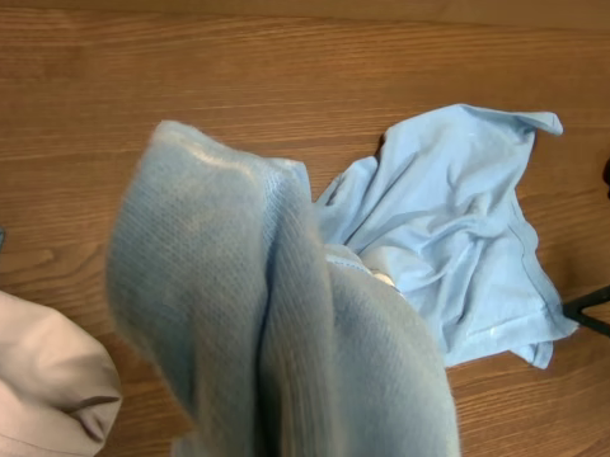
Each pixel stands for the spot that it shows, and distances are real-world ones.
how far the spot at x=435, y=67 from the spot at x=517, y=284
They're about 28.9 centimeters apart.

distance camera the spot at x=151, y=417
The camera is 34.8 centimeters from the spot at x=151, y=417.

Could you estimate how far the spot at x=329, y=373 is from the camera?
The spot at x=329, y=373 sits about 8.8 centimeters away.

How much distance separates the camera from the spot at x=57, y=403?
Somewhere near 27.2 centimeters.

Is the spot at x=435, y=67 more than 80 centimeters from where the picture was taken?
no

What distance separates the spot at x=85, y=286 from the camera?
Close to 36.6 centimeters.

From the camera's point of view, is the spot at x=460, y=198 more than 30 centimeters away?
yes

